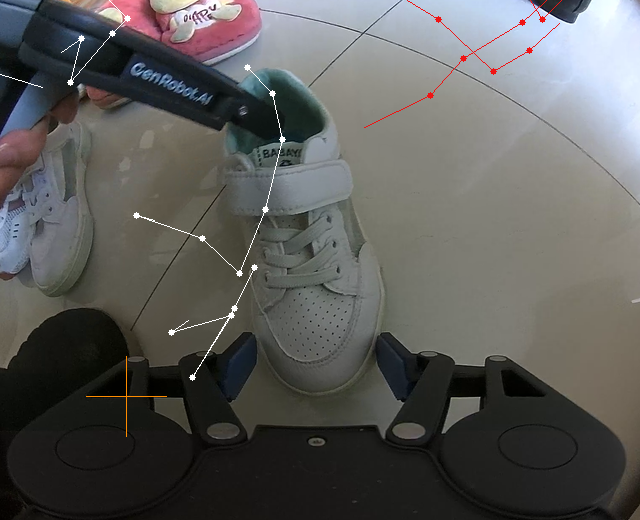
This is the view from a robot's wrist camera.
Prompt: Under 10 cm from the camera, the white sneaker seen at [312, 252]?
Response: no

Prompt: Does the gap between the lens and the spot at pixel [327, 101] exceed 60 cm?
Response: no

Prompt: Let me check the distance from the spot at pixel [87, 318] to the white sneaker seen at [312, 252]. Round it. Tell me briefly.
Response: Roughly 18 cm in a straight line.

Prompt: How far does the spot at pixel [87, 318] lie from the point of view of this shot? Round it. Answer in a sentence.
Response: It's roughly 19 cm from the lens.

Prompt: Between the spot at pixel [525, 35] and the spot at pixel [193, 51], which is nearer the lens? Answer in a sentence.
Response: The nearer one is the spot at pixel [193, 51].

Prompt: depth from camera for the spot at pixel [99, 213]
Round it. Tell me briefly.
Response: Somewhere near 24 cm.

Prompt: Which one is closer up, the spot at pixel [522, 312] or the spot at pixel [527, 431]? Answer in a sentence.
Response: The spot at pixel [527, 431] is closer to the camera.

